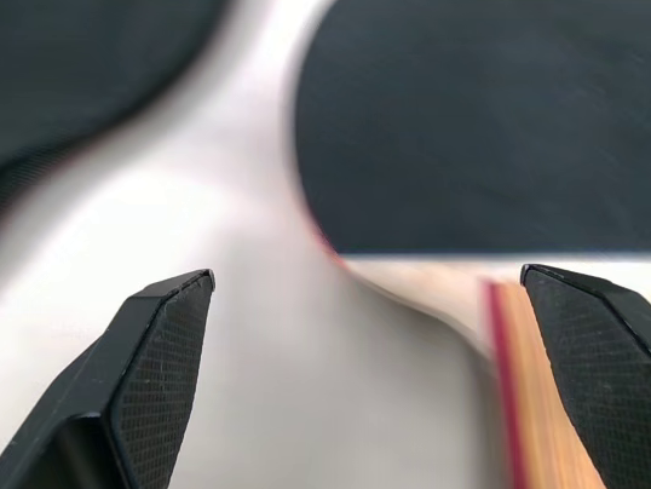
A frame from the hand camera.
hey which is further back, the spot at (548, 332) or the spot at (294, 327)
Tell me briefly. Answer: The spot at (294, 327), I'd say.
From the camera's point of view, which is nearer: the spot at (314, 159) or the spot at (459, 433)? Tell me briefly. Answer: The spot at (459, 433) is nearer.
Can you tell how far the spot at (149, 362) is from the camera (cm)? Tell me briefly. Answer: 6.8cm.
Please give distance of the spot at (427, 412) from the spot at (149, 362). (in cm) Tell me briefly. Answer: Roughly 9.2cm in a straight line.
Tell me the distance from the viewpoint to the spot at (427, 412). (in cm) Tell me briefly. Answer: Looks like 13.5cm.
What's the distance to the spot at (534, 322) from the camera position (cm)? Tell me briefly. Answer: Depth: 13.3cm.
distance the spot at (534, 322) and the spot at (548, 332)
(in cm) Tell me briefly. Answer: It's about 4.0cm.
